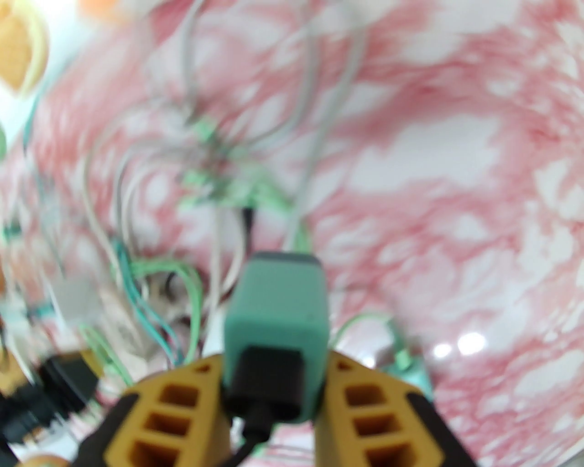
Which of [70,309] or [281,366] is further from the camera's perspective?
[70,309]

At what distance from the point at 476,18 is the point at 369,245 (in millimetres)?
190

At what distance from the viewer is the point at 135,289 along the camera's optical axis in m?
0.239

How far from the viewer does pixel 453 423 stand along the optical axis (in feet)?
0.567

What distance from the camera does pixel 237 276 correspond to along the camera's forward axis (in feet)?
0.743

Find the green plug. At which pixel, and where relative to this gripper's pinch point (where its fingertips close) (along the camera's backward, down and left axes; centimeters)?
(277, 310), offset (1.8, -2.7, 0.1)

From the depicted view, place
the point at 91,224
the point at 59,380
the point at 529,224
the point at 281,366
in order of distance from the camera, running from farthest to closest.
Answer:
the point at 91,224 > the point at 59,380 > the point at 529,224 > the point at 281,366

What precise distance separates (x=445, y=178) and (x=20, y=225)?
0.617m

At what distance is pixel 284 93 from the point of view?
0.656 feet

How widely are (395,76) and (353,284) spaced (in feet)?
0.465

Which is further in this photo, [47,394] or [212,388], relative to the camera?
[47,394]

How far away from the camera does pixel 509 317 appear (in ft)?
0.507

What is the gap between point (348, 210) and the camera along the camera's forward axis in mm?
193

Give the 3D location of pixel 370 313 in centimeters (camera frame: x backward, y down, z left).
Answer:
(-19.4, 6.3, -6.6)

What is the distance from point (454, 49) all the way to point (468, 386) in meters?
0.246

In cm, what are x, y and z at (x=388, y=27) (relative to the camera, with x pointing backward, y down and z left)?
(-16.6, -13.4, -8.0)

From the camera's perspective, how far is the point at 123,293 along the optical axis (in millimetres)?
254

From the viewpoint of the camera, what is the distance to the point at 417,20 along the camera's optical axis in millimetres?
157
